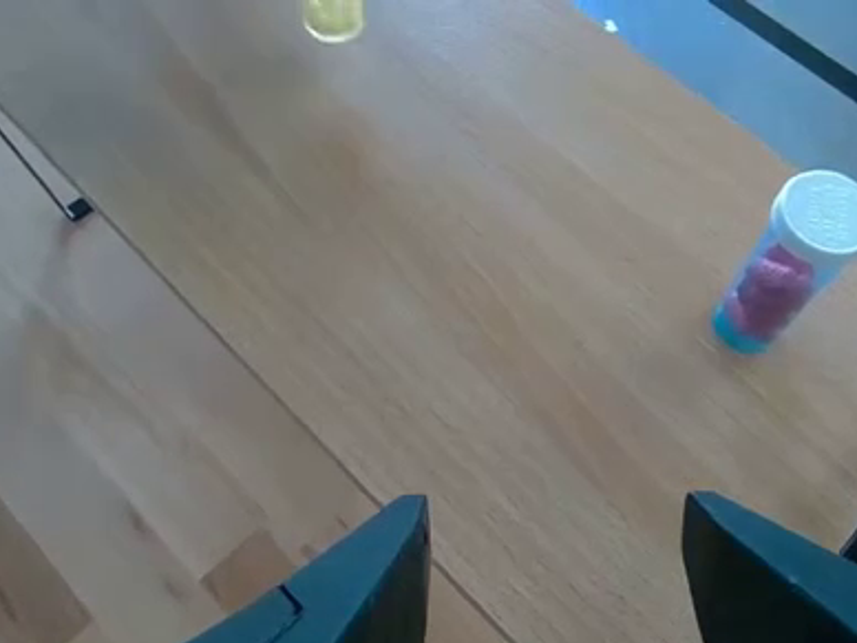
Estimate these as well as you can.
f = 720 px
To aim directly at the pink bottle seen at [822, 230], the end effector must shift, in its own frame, up.
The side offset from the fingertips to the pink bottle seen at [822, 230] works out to 7 cm to the right.
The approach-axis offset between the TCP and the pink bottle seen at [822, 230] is 9 cm.
